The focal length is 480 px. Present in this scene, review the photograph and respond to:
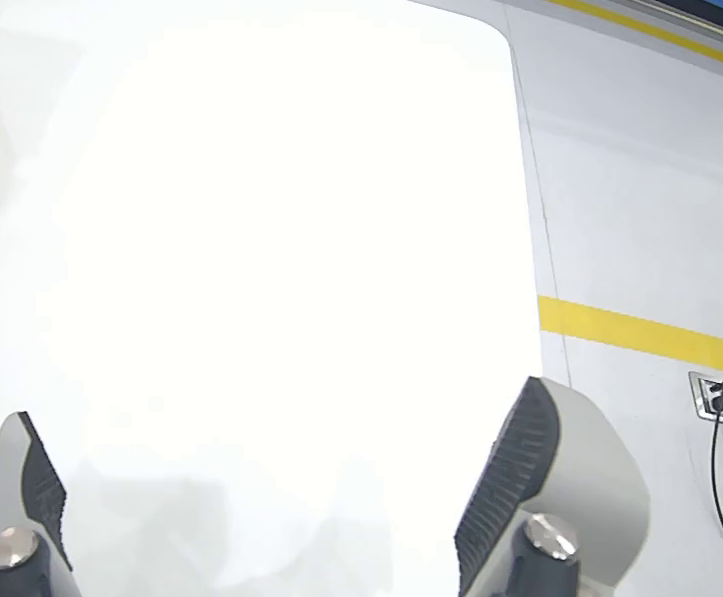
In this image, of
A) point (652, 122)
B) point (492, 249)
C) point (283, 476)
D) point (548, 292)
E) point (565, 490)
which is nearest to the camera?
point (565, 490)

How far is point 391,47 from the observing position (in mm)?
378

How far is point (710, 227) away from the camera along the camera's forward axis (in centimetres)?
148.9

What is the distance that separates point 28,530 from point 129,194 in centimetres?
21.6

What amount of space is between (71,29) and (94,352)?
0.809 ft

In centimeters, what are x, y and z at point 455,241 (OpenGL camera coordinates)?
(5.1, 2.8, -28.5)

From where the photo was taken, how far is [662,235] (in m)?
1.412

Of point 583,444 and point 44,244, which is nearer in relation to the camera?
point 583,444

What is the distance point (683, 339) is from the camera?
120.6cm

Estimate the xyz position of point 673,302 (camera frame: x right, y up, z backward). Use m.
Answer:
(0.758, -0.020, -1.269)

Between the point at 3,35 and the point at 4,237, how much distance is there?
172 millimetres

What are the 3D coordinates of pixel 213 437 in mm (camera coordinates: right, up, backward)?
(-62, -60, -192)

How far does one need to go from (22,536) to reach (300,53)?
1.147 feet

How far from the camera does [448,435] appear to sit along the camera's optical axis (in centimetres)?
21.8

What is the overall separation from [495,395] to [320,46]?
0.272 meters

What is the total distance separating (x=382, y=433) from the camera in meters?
0.211

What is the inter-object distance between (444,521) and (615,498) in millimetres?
132

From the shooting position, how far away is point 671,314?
48.94 inches

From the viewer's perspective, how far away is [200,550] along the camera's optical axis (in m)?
0.167

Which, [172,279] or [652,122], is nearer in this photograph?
[172,279]

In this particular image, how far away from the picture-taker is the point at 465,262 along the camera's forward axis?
0.914 feet

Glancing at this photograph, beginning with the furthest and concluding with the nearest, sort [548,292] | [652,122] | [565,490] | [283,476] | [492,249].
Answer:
[652,122], [548,292], [492,249], [283,476], [565,490]

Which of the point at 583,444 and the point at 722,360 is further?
the point at 722,360
